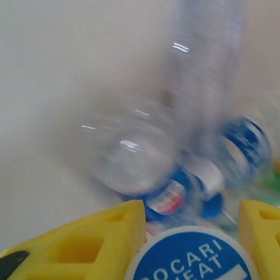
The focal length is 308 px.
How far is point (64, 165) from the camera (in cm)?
21.3
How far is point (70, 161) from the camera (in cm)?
21.6
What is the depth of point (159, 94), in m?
0.27
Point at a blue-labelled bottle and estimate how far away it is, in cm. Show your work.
Pixel: (190, 271)
Endpoints: (135, 258), (245, 258)
Span in the image = 245 - 135 = 110 px
Real span: about 2.2 cm
Distance from the camera = focal length * real span / span in the image = 308 * 2.2 / 110 = 6.2 cm
